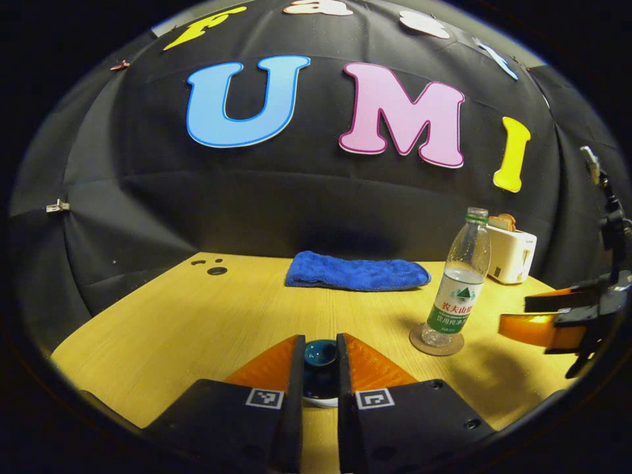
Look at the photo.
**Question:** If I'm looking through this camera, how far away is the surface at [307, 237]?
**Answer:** It's roughly 57.7 centimeters from the lens.

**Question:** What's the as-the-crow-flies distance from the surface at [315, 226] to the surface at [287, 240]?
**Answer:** It comes to 9.2 centimeters.

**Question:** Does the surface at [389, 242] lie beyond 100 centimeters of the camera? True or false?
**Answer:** false

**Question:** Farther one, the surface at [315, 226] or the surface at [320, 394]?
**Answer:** The more distant is the surface at [315, 226].

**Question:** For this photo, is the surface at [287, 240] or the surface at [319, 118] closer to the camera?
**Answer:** That's the surface at [319, 118].

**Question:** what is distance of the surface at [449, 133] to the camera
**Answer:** The depth is 41.6 centimeters.

